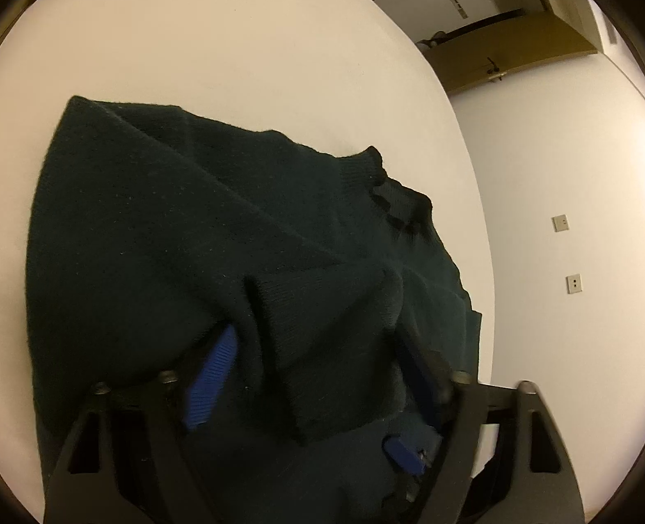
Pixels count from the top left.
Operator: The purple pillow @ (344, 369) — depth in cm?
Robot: Not in this picture
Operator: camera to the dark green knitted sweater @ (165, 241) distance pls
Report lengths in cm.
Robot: 7.7
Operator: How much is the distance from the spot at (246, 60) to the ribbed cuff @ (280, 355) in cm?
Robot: 17.7
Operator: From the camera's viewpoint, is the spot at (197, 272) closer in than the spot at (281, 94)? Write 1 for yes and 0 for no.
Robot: 1
